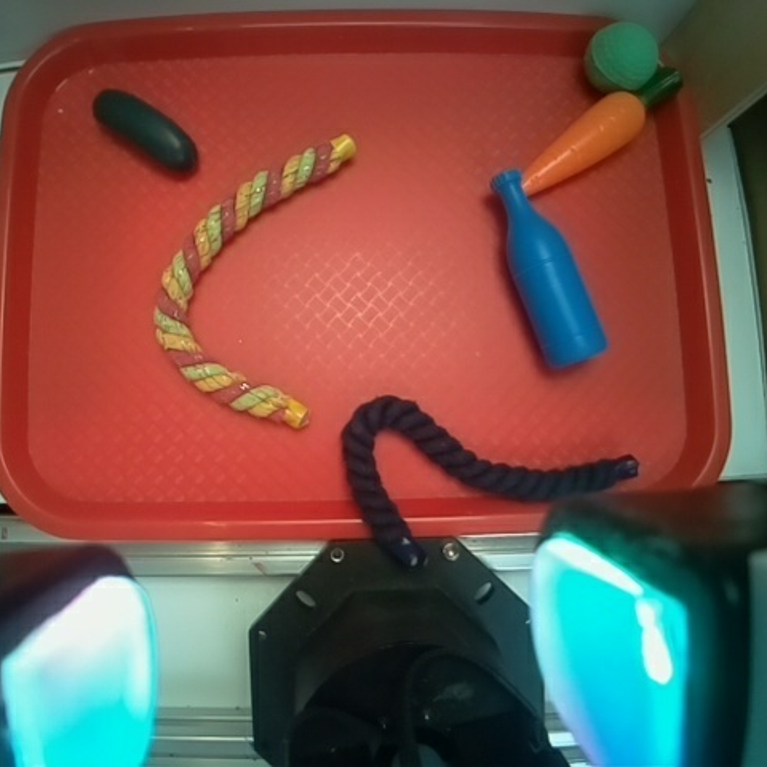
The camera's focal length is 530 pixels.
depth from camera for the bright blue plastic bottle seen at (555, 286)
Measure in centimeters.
25.8
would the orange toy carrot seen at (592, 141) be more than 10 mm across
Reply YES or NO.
YES
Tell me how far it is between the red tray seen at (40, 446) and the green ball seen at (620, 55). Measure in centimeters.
37.8
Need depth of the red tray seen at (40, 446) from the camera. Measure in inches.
10.7
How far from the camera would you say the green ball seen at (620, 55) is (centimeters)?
27.2
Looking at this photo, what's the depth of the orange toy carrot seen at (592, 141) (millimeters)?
277
